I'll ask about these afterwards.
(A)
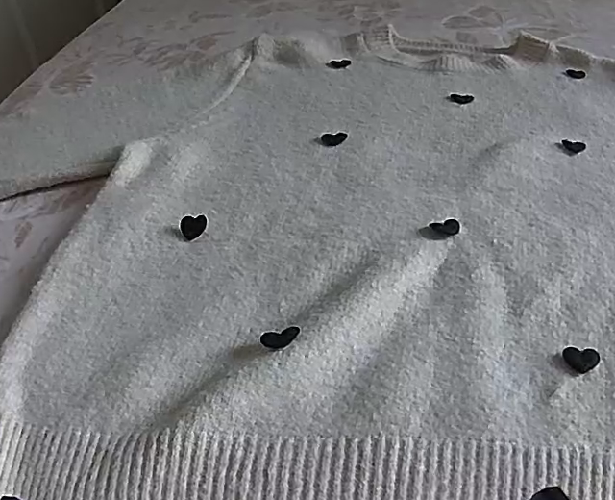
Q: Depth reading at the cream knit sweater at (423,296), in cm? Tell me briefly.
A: 31.7 cm from the camera.
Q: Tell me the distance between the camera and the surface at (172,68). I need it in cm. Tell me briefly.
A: That's 60.1 cm.
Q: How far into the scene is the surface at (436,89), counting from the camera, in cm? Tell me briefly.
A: Roughly 50.3 cm.
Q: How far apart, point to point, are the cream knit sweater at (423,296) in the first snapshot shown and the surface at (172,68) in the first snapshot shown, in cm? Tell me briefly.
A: I get 41.2 cm.
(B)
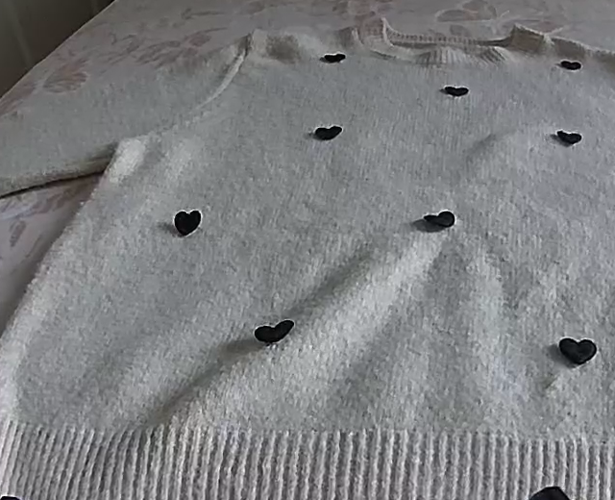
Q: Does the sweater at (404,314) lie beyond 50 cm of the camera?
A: no
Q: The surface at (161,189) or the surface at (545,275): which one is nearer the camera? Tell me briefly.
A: It looks like the surface at (545,275) is nearer.
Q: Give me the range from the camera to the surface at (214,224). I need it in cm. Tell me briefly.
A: Roughly 37.9 cm from the viewpoint.
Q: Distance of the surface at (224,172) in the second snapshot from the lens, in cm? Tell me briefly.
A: I'd say 42.6 cm.
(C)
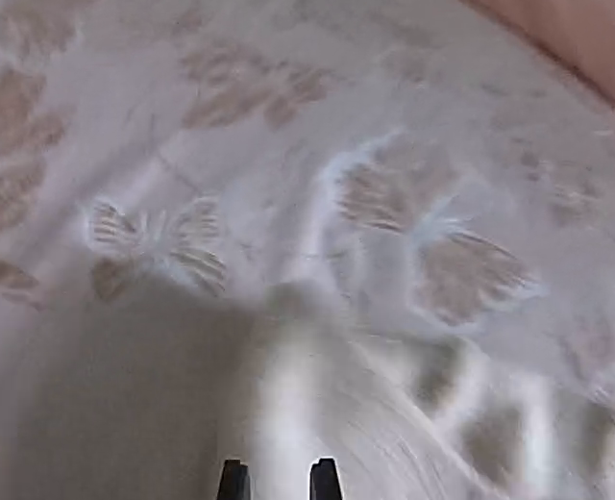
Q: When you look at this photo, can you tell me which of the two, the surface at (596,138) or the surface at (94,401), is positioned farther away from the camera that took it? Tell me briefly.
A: Probably the surface at (596,138).
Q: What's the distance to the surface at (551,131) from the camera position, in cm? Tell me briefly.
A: I'd say 47.7 cm.
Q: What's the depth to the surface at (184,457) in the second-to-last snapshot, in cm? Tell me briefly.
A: Around 24.8 cm.
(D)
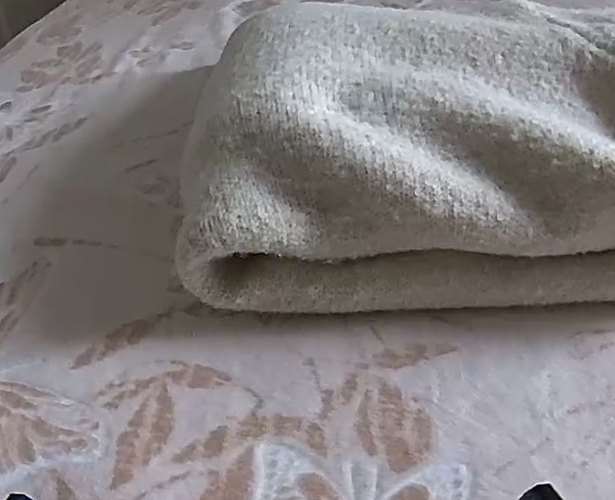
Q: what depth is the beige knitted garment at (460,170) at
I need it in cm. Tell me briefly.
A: Depth: 21.2 cm.
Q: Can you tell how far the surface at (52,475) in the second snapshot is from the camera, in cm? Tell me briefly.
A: About 25.0 cm from the camera.
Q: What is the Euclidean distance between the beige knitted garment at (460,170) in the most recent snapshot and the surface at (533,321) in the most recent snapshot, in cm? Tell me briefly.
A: About 6.5 cm apart.
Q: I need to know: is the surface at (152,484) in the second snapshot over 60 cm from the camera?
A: no
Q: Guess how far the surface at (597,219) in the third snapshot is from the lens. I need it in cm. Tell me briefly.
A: Roughly 40.7 cm from the viewpoint.
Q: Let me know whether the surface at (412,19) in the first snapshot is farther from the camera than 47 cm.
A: yes
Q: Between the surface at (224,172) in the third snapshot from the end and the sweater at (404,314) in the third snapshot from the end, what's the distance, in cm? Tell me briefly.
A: I get 18.9 cm.
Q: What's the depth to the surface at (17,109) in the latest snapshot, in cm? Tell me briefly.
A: 43.6 cm or so.
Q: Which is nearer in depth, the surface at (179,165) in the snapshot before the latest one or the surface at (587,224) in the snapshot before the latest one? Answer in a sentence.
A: The nearer one is the surface at (179,165) in the snapshot before the latest one.
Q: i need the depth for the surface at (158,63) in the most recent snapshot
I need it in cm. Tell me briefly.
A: Looks like 46.5 cm.
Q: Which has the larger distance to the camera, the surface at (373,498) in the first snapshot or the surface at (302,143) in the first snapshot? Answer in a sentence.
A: My answer is the surface at (302,143) in the first snapshot.
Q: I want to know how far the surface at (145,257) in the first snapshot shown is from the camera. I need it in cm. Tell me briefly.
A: Roughly 36.9 cm.
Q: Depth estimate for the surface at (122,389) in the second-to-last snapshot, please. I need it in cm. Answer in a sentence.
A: The camera is 18.1 cm from the surface at (122,389) in the second-to-last snapshot.
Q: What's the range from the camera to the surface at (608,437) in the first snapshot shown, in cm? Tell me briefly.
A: I'd estimate 23.4 cm.
